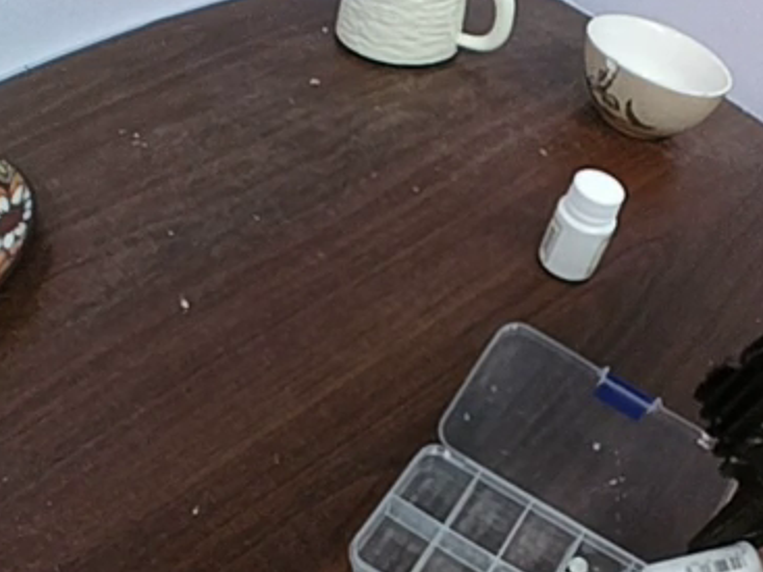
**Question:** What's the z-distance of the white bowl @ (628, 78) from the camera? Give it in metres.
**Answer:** 0.452 metres

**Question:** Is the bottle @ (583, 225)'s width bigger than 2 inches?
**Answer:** nope

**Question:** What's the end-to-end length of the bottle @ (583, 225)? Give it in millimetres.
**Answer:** 65 millimetres

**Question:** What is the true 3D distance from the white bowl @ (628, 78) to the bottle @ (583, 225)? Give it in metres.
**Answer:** 0.160 metres

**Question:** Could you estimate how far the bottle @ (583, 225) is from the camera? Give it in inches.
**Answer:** 14.4 inches

